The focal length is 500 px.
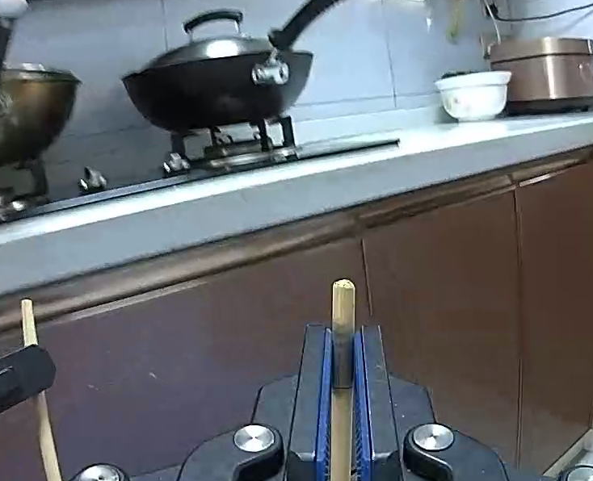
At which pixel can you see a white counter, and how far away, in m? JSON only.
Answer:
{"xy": [169, 219], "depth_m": 0.431}

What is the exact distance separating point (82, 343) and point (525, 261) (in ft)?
2.075

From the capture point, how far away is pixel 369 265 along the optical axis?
1.837ft

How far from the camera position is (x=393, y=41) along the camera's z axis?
1241 mm

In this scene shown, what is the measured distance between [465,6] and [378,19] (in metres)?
0.363

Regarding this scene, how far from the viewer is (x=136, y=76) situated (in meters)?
0.701

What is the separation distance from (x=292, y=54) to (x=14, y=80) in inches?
15.31

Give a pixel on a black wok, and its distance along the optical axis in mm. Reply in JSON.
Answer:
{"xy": [217, 82], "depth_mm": 675}

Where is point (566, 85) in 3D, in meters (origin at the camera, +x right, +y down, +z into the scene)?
(0.709, -0.407, 1.128)

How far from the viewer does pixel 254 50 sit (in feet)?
2.161

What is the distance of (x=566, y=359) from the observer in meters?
0.844

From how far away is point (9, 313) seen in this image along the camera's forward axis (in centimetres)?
37.2

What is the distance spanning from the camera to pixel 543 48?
1119 mm

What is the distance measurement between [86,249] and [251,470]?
36.6 cm

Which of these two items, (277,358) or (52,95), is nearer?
(277,358)

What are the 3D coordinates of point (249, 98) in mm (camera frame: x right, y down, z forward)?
(-71, -207, 710)

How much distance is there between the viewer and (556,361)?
82.3 centimetres

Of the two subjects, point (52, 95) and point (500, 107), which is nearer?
point (52, 95)

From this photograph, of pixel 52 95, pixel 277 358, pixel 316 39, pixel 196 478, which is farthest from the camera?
pixel 316 39
